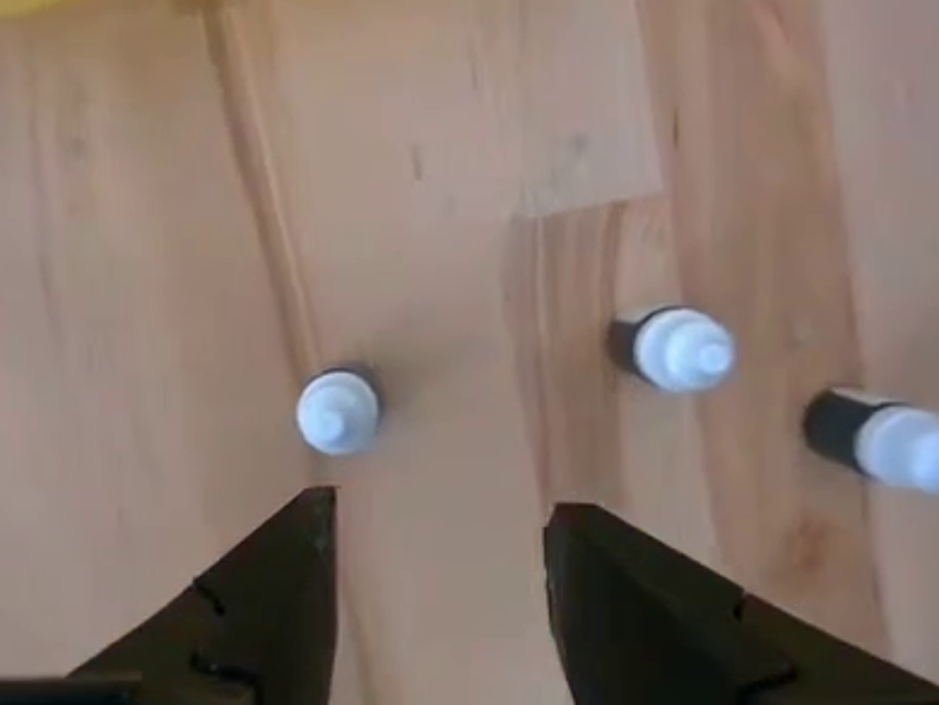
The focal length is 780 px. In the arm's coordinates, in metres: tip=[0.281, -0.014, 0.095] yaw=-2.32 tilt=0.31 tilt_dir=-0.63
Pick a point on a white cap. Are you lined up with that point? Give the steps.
White cap: pixel (338, 405)
Spot straight below the gripper: (434, 447)
Error right in the picture ≈ -0.021 m
Error up in the picture ≈ 0.013 m
Picture right, in the arm's axes = (cos(yaw), sin(yaw)) = (cos(-2.32), sin(-2.32)) = (-0.681, -0.732)
Picture up, in the arm's axes = (-sin(yaw), cos(yaw)) = (0.732, -0.681)
Move = error right · picture right + error up · picture up = -0.021 · (-0.681, -0.732) + 0.013 · (0.732, -0.681) = (0.024, 0.007) m
Target = tip + move = (0.281, -0.014) + (0.024, 0.007) = (0.305, -0.007) m
Distance to move = √(0.024² + 0.007²) = 0.025 m
Lined up (within 0.02 m)? 0.025 ≥ 0.02, so no
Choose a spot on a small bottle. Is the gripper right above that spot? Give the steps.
Small bottle: pixel (880, 434)
Spot straight below the gripper: (434, 447)
Error right in the picture ≈ 0.098 m
Error up in the picture ≈ 0.006 m
Picture right, in the arm's axes = (cos(yaw), sin(yaw)) = (cos(-2.32), sin(-2.32)) = (-0.681, -0.732)
Picture up, in the arm's axes = (-sin(yaw), cos(yaw)) = (0.732, -0.681)
Move = error right · picture right + error up · picture up = 0.098 · (-0.681, -0.732) + 0.006 · (0.732, -0.681) = (-0.062, -0.076) m
Target = tip + move = (0.281, -0.014) + (-0.062, -0.076) = (0.219, -0.090) m
Distance to move = √((-0.062)² + (-0.076)²) = 0.098 m
Lined up (within 0.02 m)? 0.098 ≥ 0.02, so no
